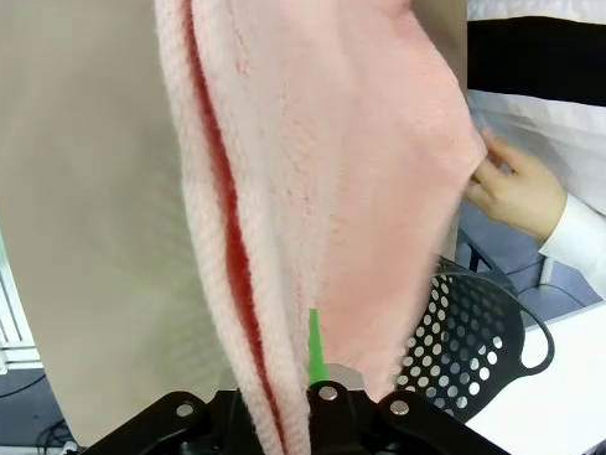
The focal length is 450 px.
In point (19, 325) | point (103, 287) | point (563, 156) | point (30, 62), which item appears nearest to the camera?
point (30, 62)

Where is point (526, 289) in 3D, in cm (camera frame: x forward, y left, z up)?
(193.8, -106.1, -29.3)

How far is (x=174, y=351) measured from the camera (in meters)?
0.564

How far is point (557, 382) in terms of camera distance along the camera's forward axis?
85.0cm

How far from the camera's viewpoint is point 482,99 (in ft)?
1.716

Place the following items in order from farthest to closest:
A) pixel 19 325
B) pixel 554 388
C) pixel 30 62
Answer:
pixel 554 388 > pixel 19 325 > pixel 30 62

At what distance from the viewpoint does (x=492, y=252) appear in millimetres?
1809

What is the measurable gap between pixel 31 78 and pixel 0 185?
0.129 meters

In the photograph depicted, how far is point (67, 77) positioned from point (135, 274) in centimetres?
24.5

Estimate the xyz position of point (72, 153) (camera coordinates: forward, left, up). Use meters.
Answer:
(0.445, 0.254, 0.082)

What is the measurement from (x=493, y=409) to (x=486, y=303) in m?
0.479

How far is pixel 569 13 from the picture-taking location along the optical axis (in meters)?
0.352

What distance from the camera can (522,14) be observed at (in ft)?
1.354

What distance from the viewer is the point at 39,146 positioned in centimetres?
43.2

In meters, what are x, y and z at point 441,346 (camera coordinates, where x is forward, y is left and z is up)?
(0.561, -0.185, -0.156)

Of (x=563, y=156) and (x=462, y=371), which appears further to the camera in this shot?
(x=462, y=371)

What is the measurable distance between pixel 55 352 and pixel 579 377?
41.90 inches

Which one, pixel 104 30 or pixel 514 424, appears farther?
pixel 514 424

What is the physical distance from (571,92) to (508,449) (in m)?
0.867

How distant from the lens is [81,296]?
0.505 m

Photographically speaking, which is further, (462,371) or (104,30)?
(462,371)

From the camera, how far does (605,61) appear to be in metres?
0.328

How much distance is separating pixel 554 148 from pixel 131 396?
2.065ft
